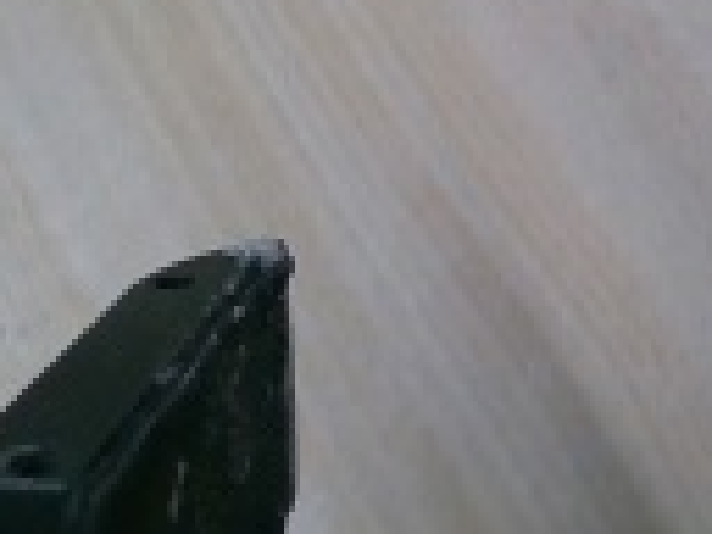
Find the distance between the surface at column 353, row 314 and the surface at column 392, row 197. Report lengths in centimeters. About 1.6 cm.
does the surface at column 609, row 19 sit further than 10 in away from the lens No.
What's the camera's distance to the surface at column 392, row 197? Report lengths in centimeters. About 15.6 cm.
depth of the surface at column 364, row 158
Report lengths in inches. About 6.2 in.
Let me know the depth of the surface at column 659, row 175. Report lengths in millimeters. About 151 mm.
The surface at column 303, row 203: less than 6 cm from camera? No.
